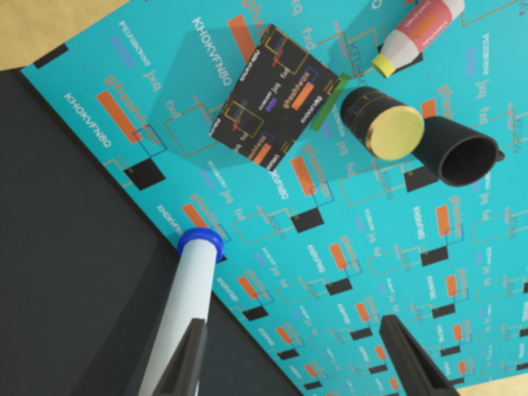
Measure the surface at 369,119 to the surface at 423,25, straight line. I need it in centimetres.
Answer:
13.0 centimetres
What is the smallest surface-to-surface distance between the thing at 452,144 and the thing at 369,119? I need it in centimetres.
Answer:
6.0 centimetres
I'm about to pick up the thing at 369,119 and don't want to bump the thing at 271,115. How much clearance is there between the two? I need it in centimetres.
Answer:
3.6 centimetres
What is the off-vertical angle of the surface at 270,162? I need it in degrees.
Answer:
90 deg
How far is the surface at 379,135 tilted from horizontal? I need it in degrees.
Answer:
0 deg
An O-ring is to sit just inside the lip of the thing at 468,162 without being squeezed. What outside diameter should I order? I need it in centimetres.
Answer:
7.0 centimetres
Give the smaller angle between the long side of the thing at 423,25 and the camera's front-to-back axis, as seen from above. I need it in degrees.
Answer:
44 deg
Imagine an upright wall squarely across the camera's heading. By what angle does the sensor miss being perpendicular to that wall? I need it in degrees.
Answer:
33 deg
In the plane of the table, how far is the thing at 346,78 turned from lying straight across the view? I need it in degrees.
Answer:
64 deg
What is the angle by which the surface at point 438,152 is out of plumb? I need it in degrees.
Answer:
1 deg
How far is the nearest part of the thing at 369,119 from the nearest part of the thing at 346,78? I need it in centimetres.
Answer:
0.8 centimetres
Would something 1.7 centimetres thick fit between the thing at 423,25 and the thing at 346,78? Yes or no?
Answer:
yes
